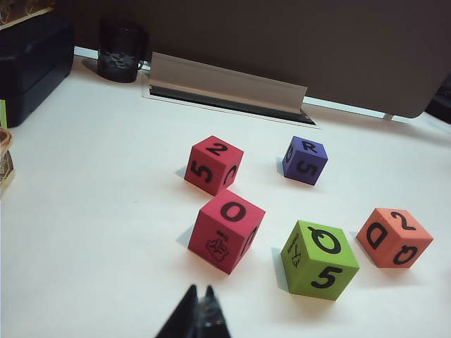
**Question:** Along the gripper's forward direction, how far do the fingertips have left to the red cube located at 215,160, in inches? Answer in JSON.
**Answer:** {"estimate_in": 10.8}

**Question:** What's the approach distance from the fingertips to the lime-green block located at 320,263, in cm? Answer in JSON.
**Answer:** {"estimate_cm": 14.6}

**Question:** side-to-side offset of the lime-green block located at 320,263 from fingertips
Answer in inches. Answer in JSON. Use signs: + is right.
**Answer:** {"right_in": 3.4}

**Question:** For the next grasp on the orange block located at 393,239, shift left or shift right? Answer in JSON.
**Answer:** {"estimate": "right"}

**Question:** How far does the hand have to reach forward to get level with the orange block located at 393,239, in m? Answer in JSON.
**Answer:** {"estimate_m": 0.217}

